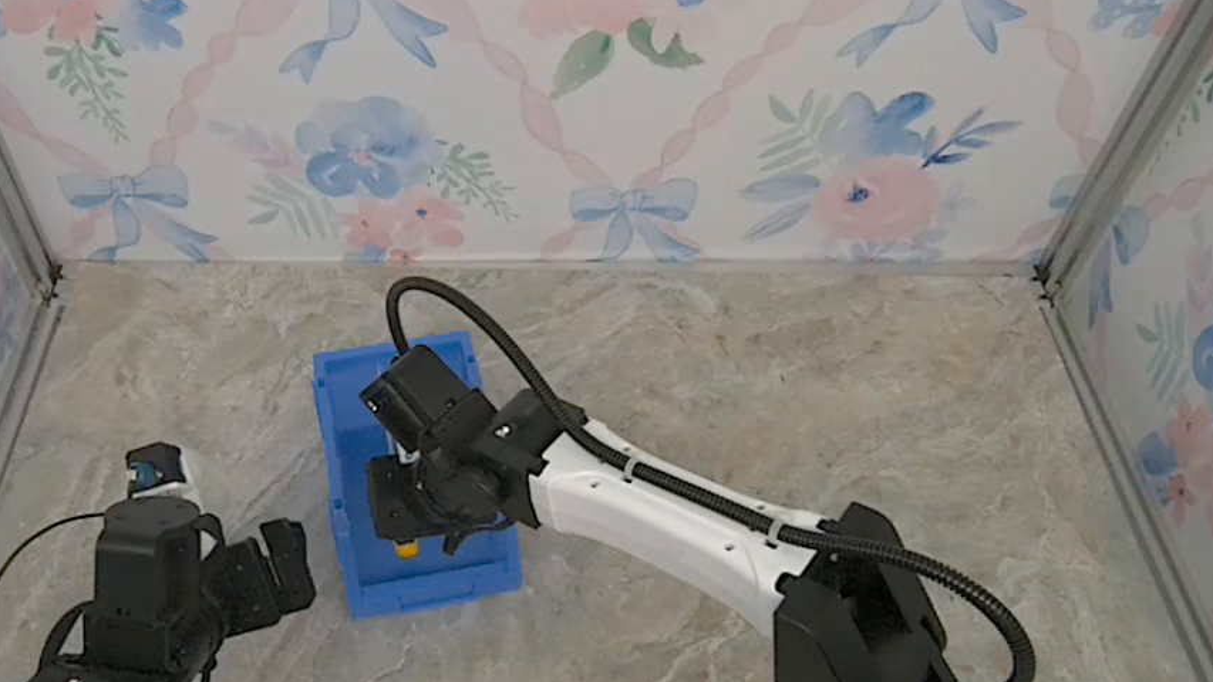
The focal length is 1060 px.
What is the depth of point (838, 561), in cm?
61.8
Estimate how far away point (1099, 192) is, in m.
1.15
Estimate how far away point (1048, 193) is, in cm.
118.6
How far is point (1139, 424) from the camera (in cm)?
111.5
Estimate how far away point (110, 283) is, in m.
1.22
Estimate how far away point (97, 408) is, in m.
1.11
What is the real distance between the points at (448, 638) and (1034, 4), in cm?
80.5
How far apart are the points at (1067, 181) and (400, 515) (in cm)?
84.5
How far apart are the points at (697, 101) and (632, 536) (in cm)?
60.6
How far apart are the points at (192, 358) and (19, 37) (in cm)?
35.7
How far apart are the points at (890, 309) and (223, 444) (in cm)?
74.2
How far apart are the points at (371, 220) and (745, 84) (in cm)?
43.3
